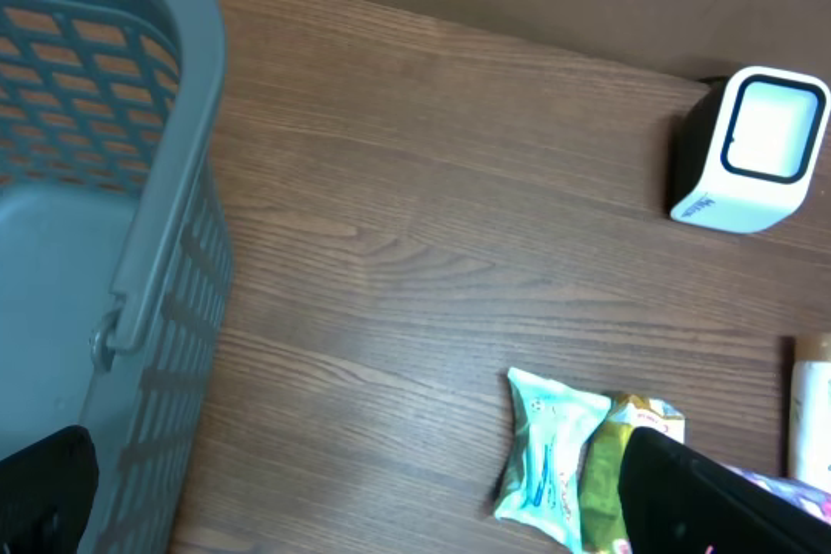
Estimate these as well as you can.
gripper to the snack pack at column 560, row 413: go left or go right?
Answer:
Right.
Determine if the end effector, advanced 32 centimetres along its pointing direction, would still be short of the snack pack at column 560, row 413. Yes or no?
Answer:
No.
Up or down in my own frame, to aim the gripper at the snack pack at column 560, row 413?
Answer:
Down.
